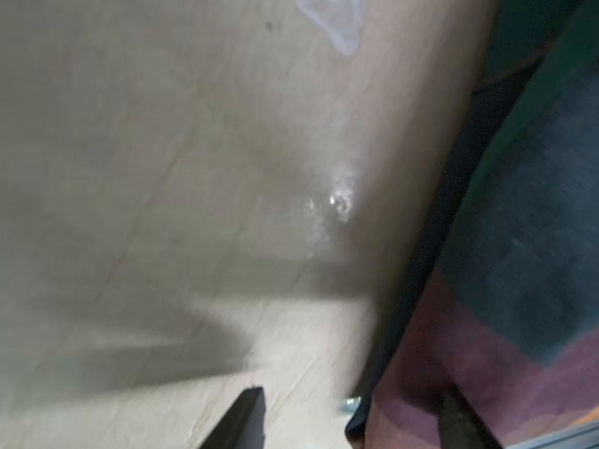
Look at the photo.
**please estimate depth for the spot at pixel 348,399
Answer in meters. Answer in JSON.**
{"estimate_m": 0.134}

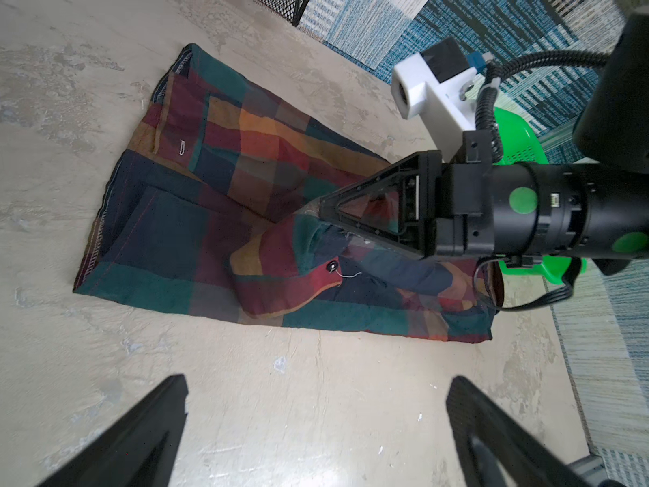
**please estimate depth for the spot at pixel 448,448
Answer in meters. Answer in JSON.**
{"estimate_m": 0.408}

